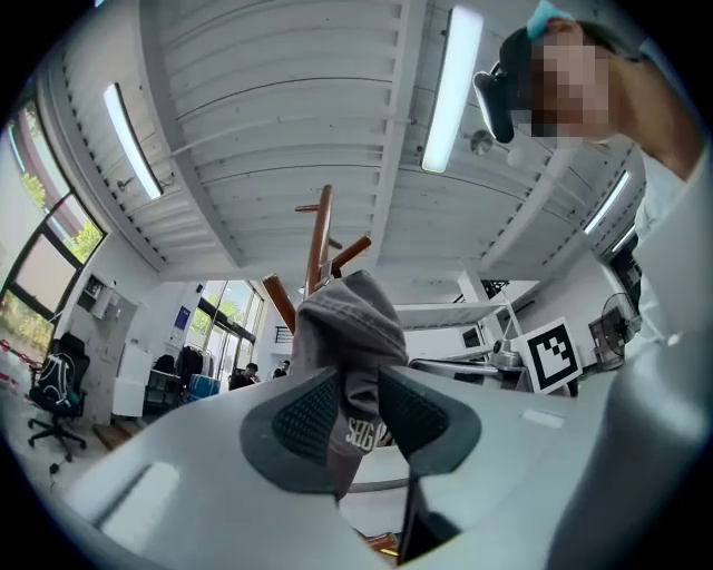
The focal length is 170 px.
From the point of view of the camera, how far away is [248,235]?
1934 mm

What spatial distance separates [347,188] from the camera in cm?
155.1

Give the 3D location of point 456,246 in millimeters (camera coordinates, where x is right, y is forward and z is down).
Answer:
(1477, 2276, -558)

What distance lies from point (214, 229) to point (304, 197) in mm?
1143

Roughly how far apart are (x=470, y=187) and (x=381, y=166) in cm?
103.5

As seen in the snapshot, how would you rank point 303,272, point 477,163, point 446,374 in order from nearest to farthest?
point 446,374 → point 477,163 → point 303,272

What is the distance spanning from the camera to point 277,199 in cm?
158.1

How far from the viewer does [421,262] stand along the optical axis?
240.8 centimetres

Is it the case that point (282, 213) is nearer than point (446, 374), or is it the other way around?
point (446, 374)

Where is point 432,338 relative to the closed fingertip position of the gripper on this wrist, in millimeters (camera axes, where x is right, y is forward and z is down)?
(2192, 4427, 1558)

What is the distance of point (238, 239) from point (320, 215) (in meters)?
2.261

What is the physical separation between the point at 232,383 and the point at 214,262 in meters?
1.920

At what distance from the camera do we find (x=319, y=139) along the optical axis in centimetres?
114.1

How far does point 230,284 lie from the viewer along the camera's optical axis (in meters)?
4.580

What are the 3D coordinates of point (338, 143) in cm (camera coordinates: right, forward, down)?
(-16.2, 117.9, -119.7)

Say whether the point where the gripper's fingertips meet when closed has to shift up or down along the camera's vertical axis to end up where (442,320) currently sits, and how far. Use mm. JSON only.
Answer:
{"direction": "down", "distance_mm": 362}

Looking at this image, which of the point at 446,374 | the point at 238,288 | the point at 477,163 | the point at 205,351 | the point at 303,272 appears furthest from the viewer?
the point at 238,288

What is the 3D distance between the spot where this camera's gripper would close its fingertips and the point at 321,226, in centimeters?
28.1

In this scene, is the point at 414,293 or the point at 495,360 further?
the point at 414,293

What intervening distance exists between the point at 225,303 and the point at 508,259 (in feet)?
23.486

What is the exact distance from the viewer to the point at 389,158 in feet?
3.823

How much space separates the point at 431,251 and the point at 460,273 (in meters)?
0.606

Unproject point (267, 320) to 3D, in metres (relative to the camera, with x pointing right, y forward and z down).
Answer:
(-3.725, 6.474, 1.517)

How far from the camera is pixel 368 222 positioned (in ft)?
6.256

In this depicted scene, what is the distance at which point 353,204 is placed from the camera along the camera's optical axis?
1.708 metres

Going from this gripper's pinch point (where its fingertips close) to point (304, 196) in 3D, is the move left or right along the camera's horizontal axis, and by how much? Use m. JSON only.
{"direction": "left", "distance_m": 0.550}

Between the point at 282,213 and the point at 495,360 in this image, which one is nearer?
the point at 495,360
